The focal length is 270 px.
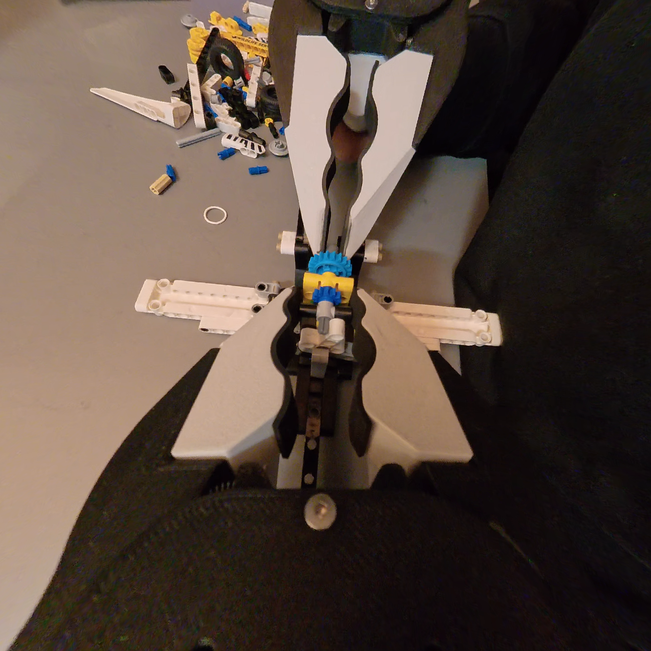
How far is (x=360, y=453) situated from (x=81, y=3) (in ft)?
1.675

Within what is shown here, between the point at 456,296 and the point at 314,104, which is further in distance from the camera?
the point at 456,296

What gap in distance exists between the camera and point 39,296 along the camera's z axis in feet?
0.560

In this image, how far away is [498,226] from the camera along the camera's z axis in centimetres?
18.1

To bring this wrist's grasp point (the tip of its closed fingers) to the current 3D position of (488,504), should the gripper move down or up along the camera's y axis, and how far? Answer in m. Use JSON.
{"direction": "down", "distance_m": 0.050}

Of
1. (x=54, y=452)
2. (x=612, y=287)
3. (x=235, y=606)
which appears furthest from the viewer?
(x=54, y=452)

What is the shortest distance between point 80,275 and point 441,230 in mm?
274

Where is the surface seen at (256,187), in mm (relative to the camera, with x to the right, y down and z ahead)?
(-58, -116, 229)

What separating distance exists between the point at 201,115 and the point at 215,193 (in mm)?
76

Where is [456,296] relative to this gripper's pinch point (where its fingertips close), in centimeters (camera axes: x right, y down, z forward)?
(10.1, -0.8, 5.9)

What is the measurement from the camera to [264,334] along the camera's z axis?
10.3 centimetres

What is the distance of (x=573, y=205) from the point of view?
0.138 metres

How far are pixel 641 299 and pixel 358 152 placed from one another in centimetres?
17.4

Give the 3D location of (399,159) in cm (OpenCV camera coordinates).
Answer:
(3.5, -7.9, 13.1)

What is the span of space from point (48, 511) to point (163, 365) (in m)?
0.082

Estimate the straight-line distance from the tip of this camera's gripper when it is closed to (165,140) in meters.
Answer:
0.216

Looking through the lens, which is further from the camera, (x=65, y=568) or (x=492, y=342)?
(x=492, y=342)

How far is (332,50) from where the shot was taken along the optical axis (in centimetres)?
12.7

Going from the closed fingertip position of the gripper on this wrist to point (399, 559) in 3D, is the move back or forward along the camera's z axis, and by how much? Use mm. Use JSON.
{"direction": "back", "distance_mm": 108}

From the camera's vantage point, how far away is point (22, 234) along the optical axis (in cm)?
18.5

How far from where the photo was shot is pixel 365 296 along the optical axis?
0.411 ft

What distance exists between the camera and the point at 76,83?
246 millimetres

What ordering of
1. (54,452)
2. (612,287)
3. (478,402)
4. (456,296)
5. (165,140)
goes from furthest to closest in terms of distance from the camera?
(165,140) → (456,296) → (54,452) → (612,287) → (478,402)

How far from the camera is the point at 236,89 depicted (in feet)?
0.817

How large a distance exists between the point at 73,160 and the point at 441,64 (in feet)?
0.873

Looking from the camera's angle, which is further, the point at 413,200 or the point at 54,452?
the point at 413,200

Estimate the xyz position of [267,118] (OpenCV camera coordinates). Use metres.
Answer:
(-0.055, -0.196, 0.258)
